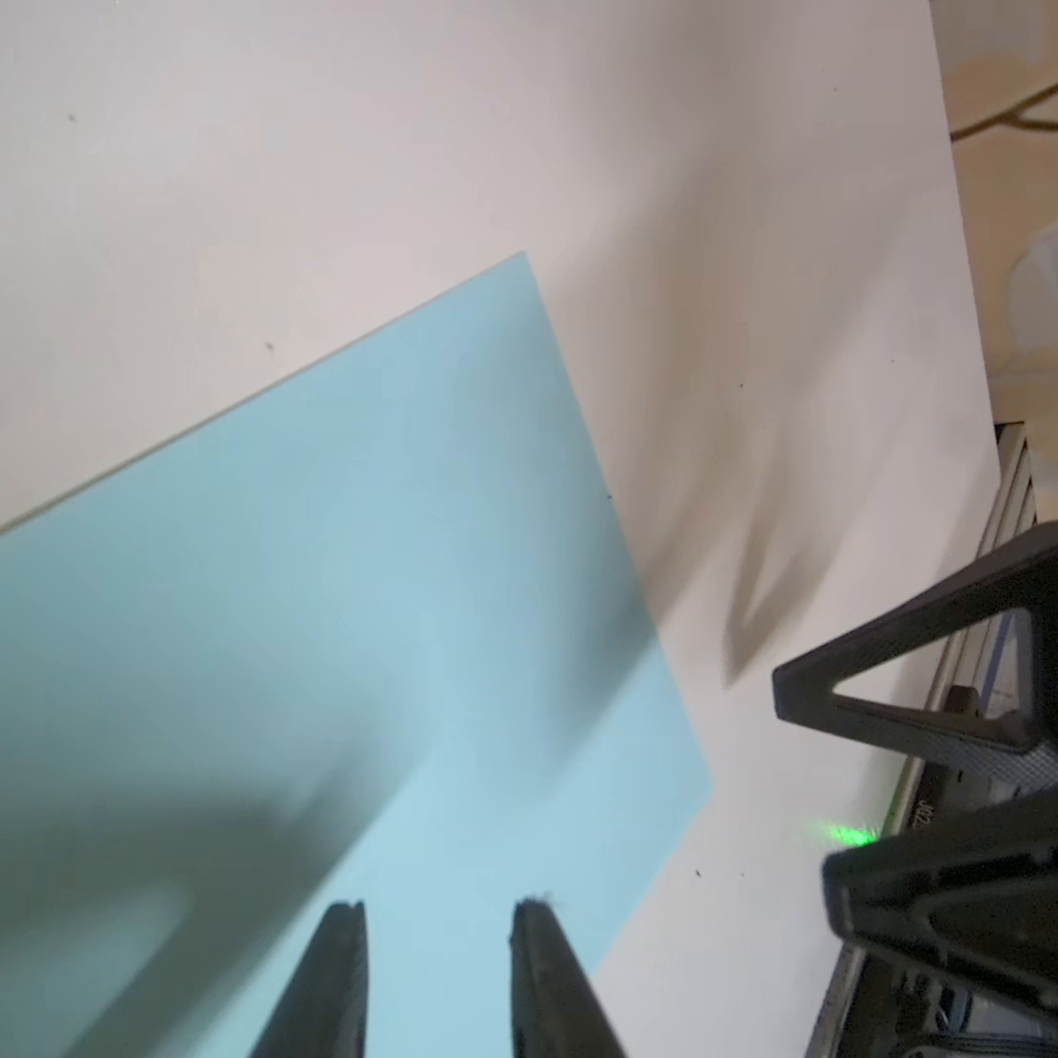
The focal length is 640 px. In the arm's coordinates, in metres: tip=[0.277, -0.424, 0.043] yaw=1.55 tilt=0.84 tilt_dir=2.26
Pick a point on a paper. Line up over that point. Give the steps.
Paper: at (221, 597)
Going straight down, the gripper lands at: (353, 878)
Error right in the picture ≈ -0.025 m
Error up in the picture ≈ 0.046 m
Picture right, in the arm's axes = (cos(yaw), sin(yaw)) = (cos(1.55), sin(1.55)) = (0.021, 1.000)
Picture up, in the arm's axes = (-sin(yaw), cos(yaw)) = (-1.000, 0.021)
Move = error right * picture right + error up * picture up = -0.025 * (0.021, 1.000) + 0.046 * (-1.000, 0.021) = (-0.047, -0.024) m
New position = tip + move = (0.277, -0.424) + (-0.047, -0.024) = (0.230, -0.448) m
Distance to move = sqrt((-0.047)^2 + (-0.024)^2) = 0.053 m
Lined up to begin with (within 0.02 m)? 0.053 >= 0.02, so no
